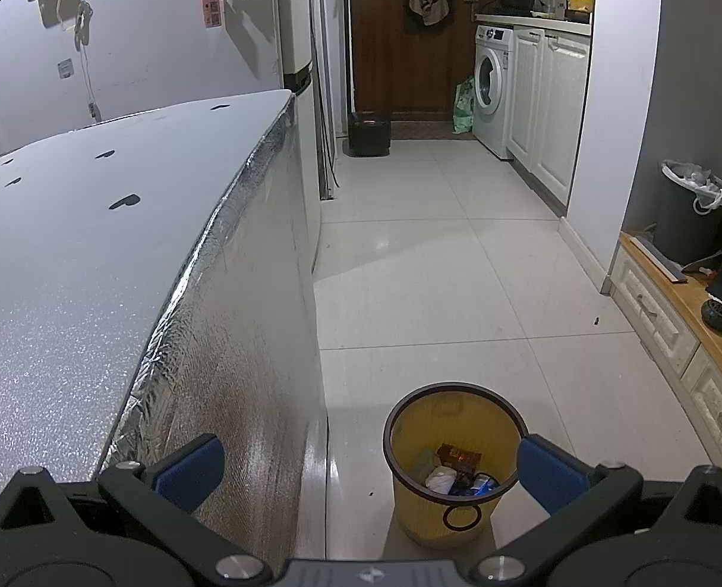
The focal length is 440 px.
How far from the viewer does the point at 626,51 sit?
1.08 metres

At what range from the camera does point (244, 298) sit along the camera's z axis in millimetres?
307

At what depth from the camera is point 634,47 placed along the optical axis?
1029 mm

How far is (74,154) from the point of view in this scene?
0.49m

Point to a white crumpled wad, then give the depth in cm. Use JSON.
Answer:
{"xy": [441, 479], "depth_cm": 77.7}

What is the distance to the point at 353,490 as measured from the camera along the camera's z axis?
0.88 m

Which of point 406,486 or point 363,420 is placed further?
point 363,420

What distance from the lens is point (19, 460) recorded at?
11.5cm

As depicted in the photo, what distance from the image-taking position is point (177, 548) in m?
0.06

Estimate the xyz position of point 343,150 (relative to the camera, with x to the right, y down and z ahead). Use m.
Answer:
(-0.114, -0.898, 2.695)

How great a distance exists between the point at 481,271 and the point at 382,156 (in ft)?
4.29

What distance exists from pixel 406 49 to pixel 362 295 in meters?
2.23

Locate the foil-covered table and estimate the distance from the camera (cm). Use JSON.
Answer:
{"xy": [45, 288], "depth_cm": 20.9}

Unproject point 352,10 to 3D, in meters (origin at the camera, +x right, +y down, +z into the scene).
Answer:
(-0.070, -1.939, 2.589)

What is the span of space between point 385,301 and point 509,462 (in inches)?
30.34

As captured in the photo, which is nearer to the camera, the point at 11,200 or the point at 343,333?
the point at 11,200

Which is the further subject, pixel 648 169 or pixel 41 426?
pixel 648 169

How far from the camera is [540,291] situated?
1.44 metres

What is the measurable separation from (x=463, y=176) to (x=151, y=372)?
234.5 cm
